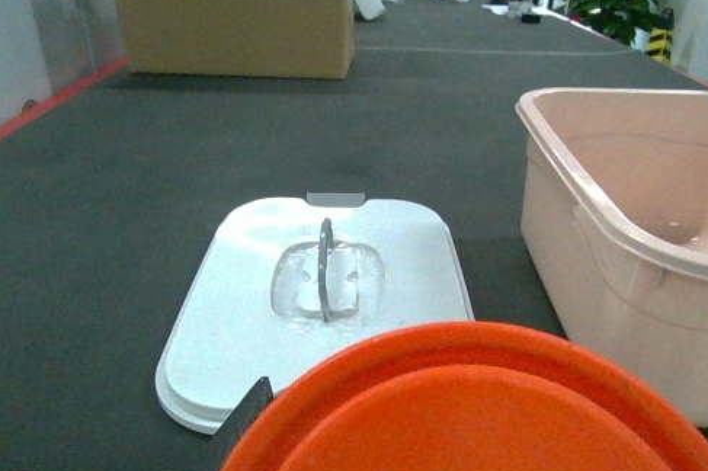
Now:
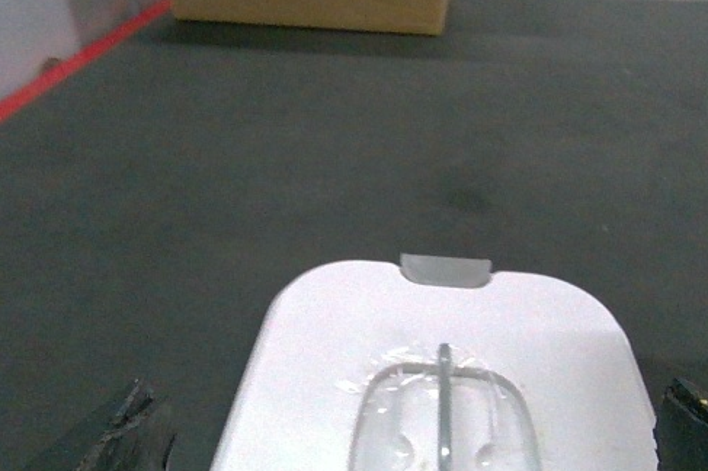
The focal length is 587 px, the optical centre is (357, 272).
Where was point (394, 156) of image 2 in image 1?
[305, 150]
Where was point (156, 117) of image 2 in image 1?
[123, 134]
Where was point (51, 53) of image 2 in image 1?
[30, 96]
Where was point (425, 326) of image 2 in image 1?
[320, 226]
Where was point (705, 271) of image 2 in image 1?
[507, 198]
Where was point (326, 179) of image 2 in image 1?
[255, 164]
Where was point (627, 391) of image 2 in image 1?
[441, 246]
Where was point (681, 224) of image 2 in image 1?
[498, 178]
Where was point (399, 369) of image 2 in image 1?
[303, 245]
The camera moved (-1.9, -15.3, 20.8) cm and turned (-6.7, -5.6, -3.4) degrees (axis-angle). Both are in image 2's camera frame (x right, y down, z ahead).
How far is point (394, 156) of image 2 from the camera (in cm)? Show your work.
Same point in image 1: (305, 150)
Lens distortion: small
With the camera's turn undone = (305, 150) rotated by (6.7, 5.6, 3.4) degrees = (371, 76)
Shift in y = 76 - 156 = -80 px
Pixels from centre = 76 - 272 = -196 px
Depth = (focal length * move down - pixels from centre * move ahead) / shift = (587 * (-15.3) - (-196) * 20.8) / (-80) = (-8981.1 - (-4076.8)) / (-80) = -4904.3 / (-80) = 61.3 cm
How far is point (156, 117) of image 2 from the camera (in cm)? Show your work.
Same point in image 1: (123, 134)
Lens distortion: small
With the camera's turn undone = (123, 134) rotated by (6.7, 5.6, 3.4) degrees = (191, 53)
Shift in y = 53 - 117 = -64 px
Pixels from centre = 53 - 272 = -219 px
Depth = (focal length * move down - pixels from centre * move ahead) / shift = (587 * (-15.3) - (-219) * 20.8) / (-64) = (-8981.1 - (-4555.2)) / (-64) = -4425.9 / (-64) = 69.2 cm
